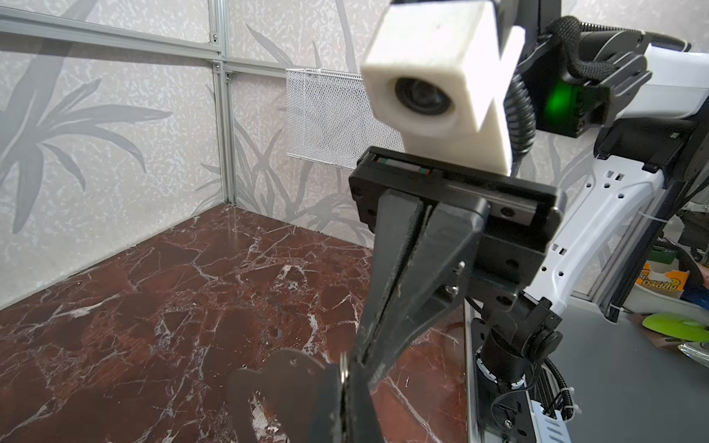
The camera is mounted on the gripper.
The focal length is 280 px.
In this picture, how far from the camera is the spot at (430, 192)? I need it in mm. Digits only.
137
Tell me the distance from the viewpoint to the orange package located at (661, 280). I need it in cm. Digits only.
59.4
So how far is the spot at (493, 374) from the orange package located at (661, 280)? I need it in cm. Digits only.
46.5
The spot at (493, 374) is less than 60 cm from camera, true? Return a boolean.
true
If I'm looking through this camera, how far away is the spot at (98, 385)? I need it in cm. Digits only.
34.9
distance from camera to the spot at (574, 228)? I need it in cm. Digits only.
36.5
